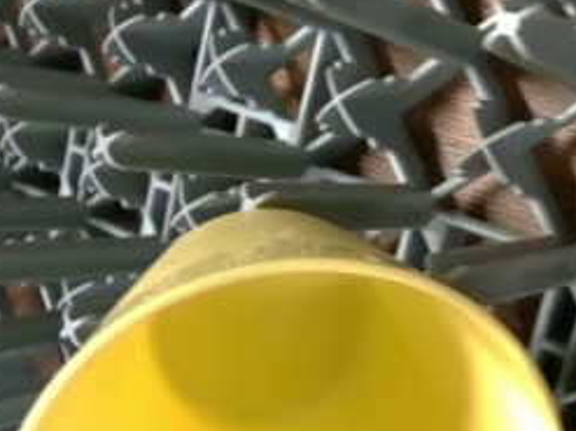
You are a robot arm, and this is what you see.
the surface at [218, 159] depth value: 240 mm
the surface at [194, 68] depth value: 313 mm
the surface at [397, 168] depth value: 244 mm
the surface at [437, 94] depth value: 249 mm
